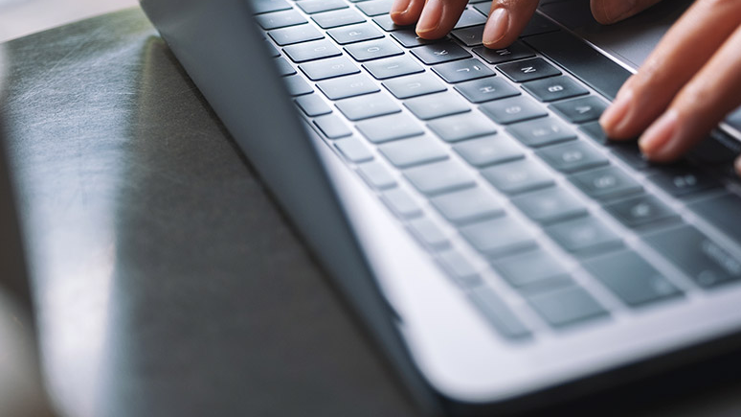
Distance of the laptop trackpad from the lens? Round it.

roughly 43 centimeters

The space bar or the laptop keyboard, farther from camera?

the space bar

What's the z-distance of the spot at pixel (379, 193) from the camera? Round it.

roughly 33 centimeters

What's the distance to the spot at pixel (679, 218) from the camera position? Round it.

roughly 31 centimeters

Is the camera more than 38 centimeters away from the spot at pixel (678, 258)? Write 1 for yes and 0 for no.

0

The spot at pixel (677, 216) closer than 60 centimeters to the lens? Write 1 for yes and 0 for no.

1

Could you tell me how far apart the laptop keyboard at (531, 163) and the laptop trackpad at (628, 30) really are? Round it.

roughly 11 centimeters

